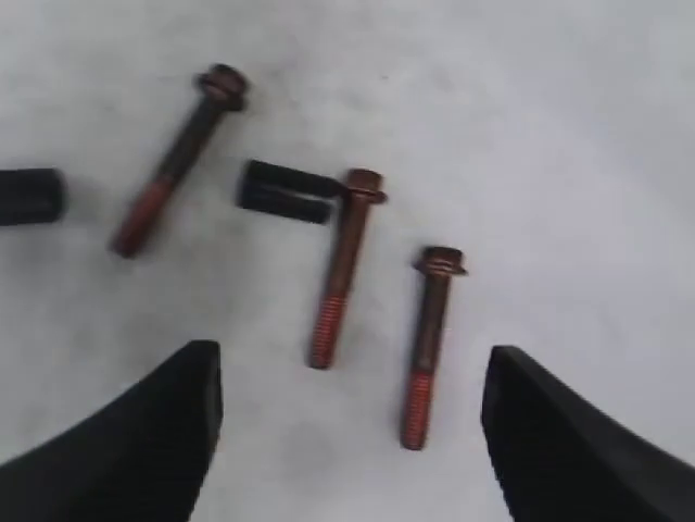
Prompt: Point [548, 327] vs point [25, 228]: how much deeper into the scene is the first?
Response: 41 mm

Prompt: How far away does the white bench cover at [565, 132] sit from the point where this was shot?
Response: 238 mm

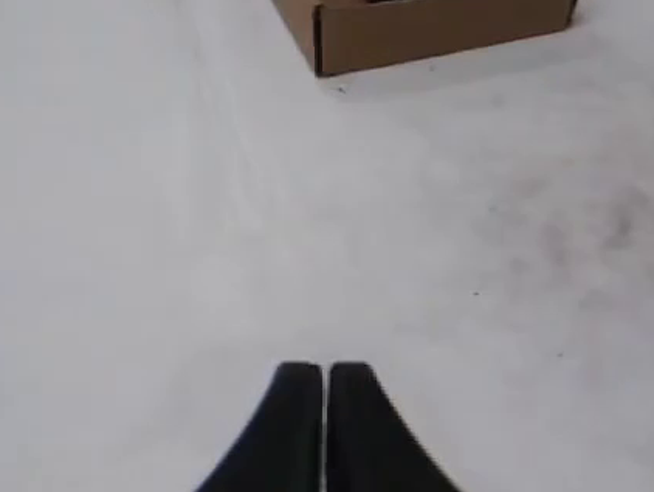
Prompt: How far away does the box at [439, 28] sit from the point where this was shot?
Response: 397 mm

